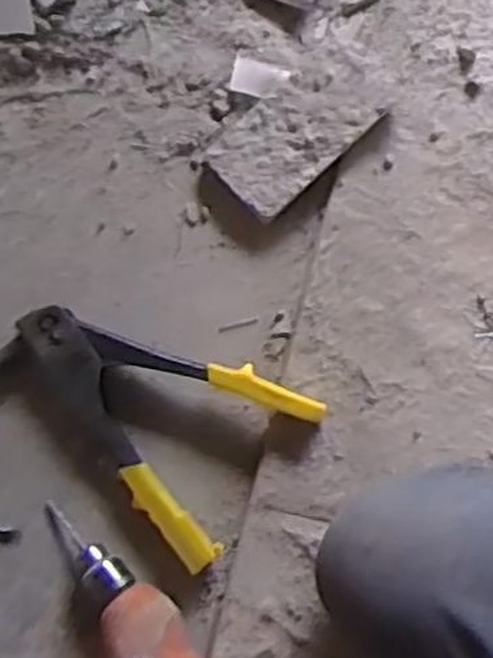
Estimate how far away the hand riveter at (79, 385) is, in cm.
68.1
